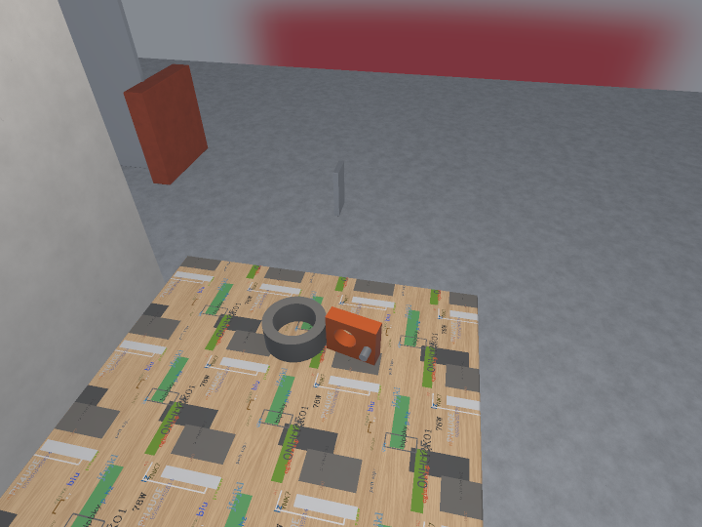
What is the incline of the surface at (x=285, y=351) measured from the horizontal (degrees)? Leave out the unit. 90
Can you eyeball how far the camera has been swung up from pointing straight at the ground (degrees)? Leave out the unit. 50
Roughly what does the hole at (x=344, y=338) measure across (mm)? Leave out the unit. 41
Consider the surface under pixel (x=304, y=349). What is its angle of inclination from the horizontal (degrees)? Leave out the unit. 90
